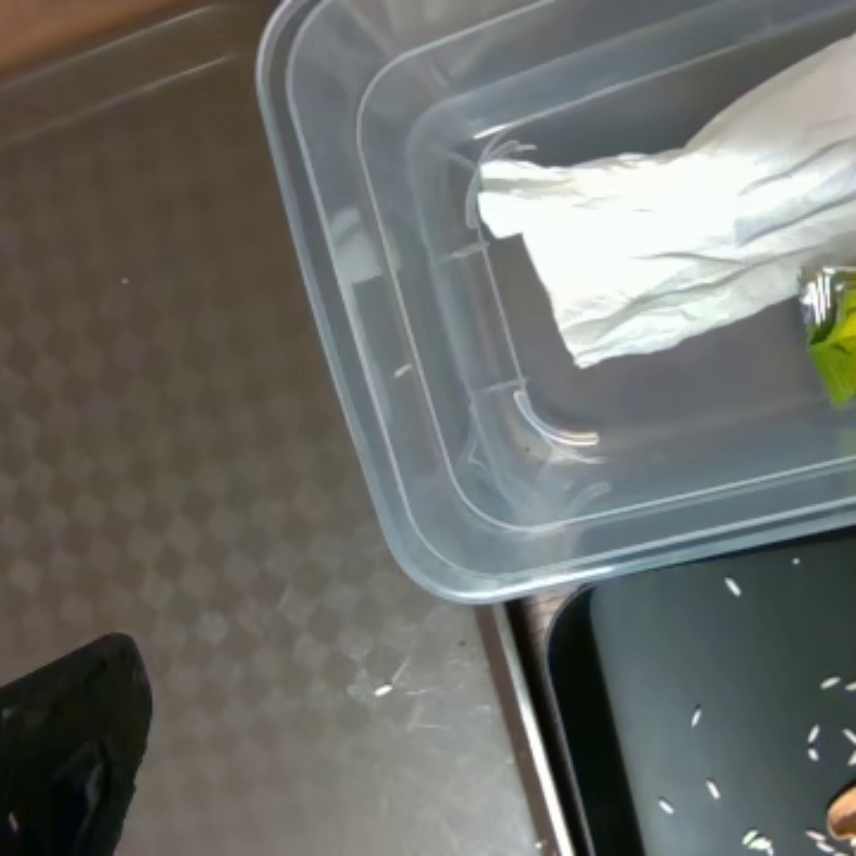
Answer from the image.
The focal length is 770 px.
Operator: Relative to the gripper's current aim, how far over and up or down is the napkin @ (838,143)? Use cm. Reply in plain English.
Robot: Move the gripper 8.9 centimeters to the right and 5.3 centimeters up.
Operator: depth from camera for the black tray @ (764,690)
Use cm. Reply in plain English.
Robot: Roughly 25.7 centimeters.
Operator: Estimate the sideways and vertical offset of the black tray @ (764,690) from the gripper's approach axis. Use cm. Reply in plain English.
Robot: To line the gripper up with the black tray @ (764,690) in its own frame, it should move 8.1 centimeters to the right and 11.6 centimeters down.
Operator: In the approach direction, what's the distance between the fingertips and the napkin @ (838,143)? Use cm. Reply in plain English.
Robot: About 15.8 centimeters.
